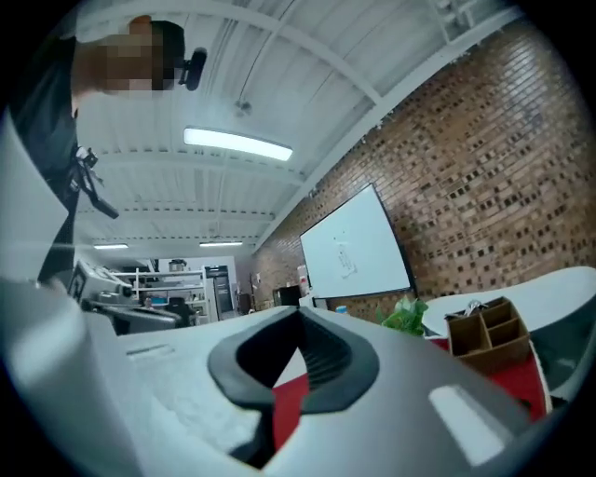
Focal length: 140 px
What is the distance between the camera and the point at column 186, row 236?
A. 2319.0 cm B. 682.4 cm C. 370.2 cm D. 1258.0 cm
C.
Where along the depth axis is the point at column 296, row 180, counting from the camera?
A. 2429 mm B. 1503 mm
A.
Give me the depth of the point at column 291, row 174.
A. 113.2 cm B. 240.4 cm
B.
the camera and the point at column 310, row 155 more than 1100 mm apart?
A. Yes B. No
A.
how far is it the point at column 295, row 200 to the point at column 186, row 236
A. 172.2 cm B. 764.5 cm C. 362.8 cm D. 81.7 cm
C.
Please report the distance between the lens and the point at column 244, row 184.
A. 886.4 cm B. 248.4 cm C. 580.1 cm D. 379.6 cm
B.
